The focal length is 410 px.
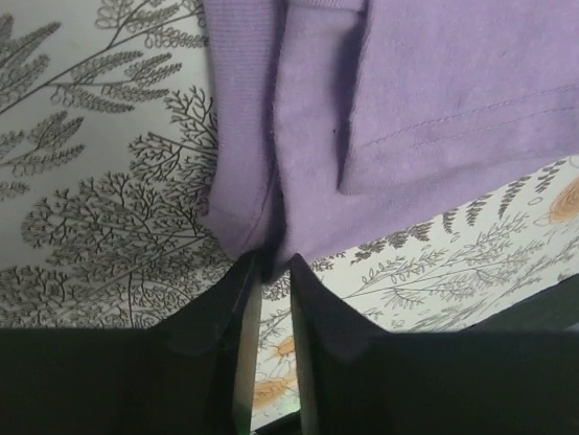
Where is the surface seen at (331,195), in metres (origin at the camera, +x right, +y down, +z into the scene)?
(0.013, -0.007, 0.130)

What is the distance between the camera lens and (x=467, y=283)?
248mm

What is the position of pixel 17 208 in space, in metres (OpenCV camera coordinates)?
(-0.072, -0.002, 0.104)

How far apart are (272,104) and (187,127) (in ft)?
0.076

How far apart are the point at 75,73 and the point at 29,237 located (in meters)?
0.052

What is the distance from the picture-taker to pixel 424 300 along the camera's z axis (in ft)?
0.793

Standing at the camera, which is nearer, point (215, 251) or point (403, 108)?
point (403, 108)

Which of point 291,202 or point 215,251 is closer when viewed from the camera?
point 291,202

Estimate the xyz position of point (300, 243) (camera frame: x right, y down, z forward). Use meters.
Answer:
(0.004, 0.009, 0.138)

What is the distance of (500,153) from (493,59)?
3.5 centimetres

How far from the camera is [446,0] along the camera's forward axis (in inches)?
3.93

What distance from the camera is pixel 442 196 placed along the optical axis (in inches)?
6.00

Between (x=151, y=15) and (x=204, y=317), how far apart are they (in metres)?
0.065

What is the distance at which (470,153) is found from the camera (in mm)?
133

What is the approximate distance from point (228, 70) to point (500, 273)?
22.5cm

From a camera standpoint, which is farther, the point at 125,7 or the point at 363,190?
the point at 363,190

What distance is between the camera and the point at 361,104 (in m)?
0.109

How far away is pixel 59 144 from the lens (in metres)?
0.097

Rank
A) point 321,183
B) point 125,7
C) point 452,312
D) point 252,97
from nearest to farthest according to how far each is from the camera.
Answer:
point 125,7
point 252,97
point 321,183
point 452,312

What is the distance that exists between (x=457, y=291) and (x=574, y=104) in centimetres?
13.8

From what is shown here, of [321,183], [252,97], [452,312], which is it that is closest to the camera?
[252,97]

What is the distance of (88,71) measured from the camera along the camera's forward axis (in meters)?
0.088

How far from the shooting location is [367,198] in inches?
5.42
